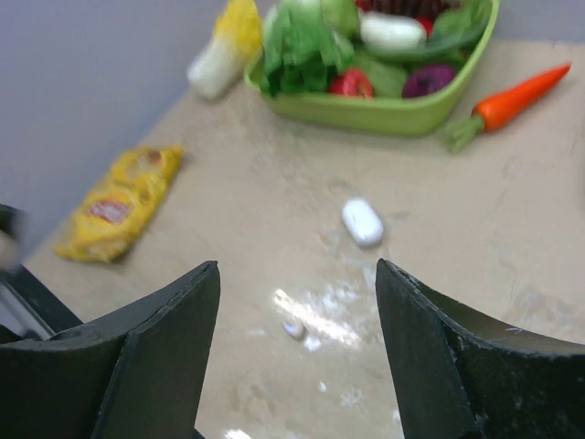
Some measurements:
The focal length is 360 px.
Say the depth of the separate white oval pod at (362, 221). 435 millimeters.
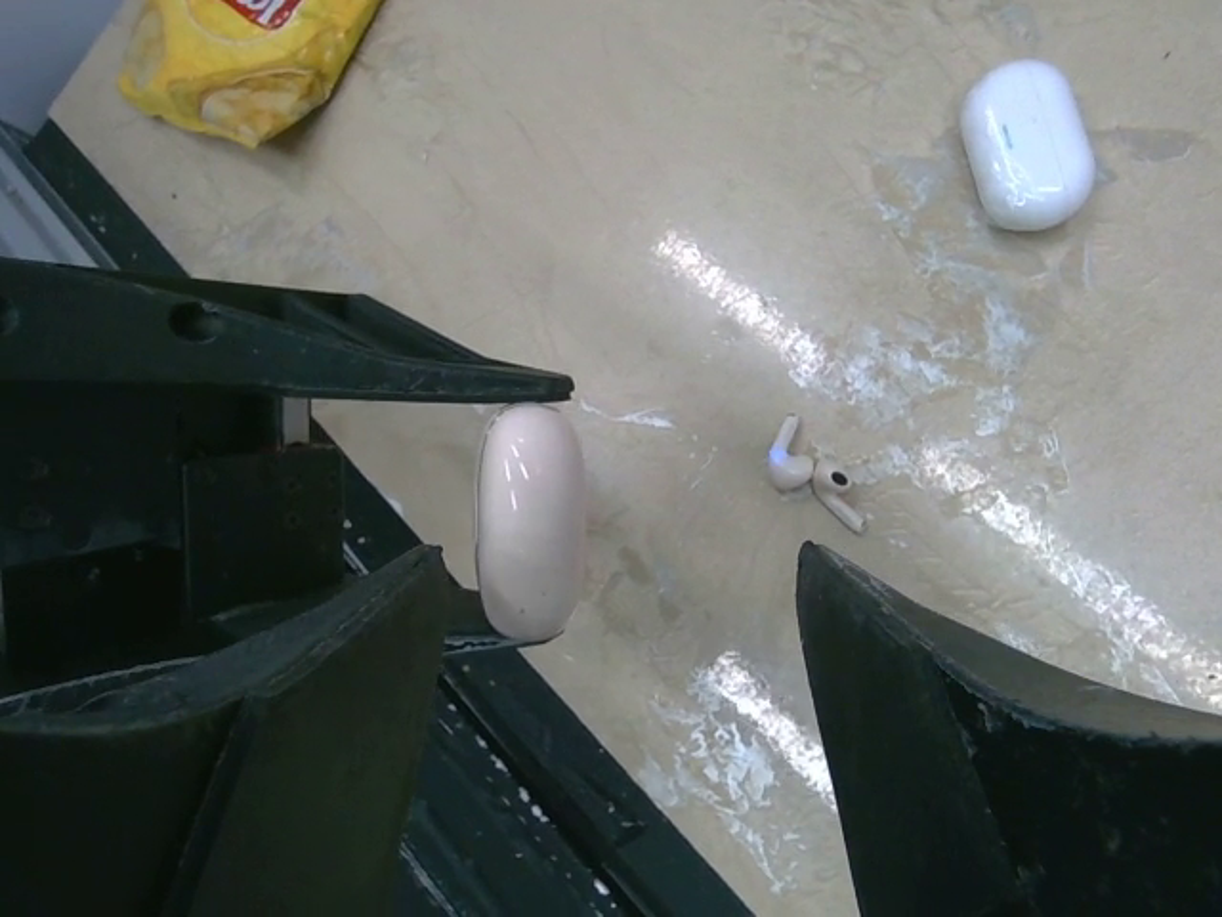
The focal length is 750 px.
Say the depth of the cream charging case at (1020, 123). 280 millimeters.
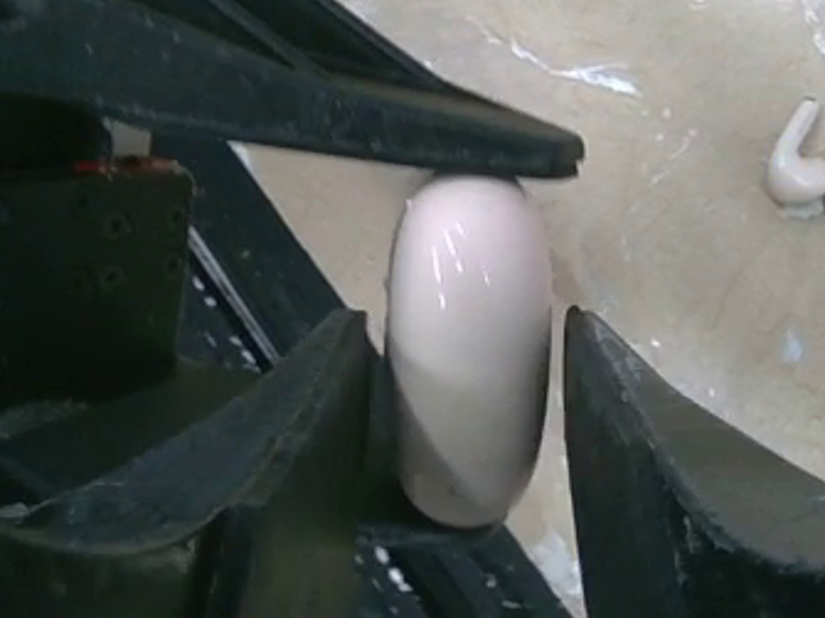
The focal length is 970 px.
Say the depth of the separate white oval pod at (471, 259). 134 millimeters.
